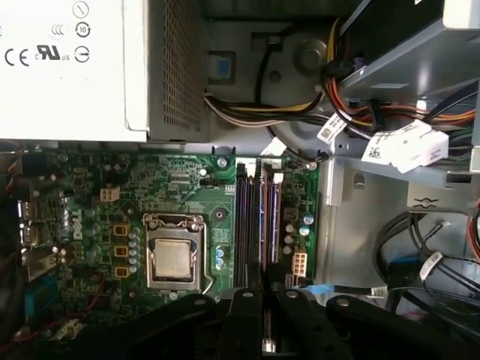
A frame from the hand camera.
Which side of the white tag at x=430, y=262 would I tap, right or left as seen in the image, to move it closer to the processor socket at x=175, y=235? right
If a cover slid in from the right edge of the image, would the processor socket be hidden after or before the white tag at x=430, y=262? after
